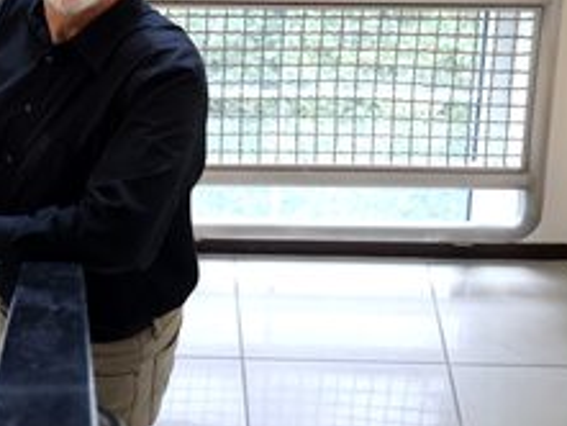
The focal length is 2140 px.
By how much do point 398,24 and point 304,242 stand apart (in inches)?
21.7

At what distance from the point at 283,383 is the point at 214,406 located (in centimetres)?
18

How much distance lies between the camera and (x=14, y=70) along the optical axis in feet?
9.28

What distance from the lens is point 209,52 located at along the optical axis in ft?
15.6

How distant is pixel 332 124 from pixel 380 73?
0.16 m

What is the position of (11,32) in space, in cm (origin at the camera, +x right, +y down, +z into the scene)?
(-37, -25, 290)

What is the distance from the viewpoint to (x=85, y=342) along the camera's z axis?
2166mm

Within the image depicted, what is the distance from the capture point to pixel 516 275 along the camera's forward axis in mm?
4892

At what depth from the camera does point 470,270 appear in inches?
194

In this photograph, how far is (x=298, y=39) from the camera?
4.73 m

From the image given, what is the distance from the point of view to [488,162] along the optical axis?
4872 millimetres

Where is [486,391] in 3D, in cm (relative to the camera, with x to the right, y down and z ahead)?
(41, 36, 436)

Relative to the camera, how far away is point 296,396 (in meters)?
4.30

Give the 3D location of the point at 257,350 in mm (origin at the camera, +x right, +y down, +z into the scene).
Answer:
(-54, 286, 4469)

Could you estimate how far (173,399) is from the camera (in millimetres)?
4242

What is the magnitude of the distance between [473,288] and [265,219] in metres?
0.50

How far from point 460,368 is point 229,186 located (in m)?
0.72

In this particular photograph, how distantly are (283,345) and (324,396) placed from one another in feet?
0.74
